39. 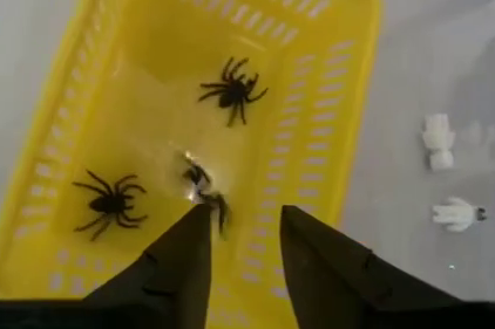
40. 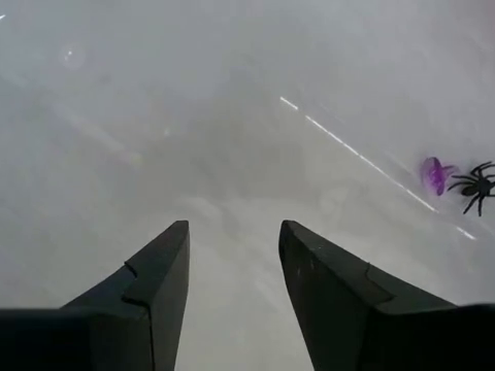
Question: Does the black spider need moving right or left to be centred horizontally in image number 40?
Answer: left

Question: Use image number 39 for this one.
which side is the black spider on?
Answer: left

